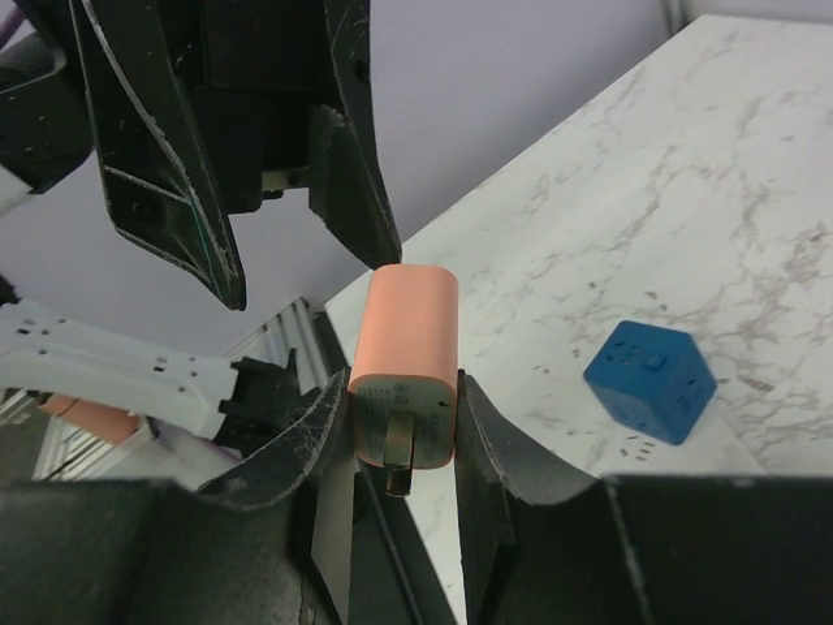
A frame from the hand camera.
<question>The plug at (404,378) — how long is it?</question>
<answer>62 millimetres</answer>
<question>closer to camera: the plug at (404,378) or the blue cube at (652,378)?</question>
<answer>The plug</answer>
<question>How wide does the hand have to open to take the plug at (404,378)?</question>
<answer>25 millimetres</answer>
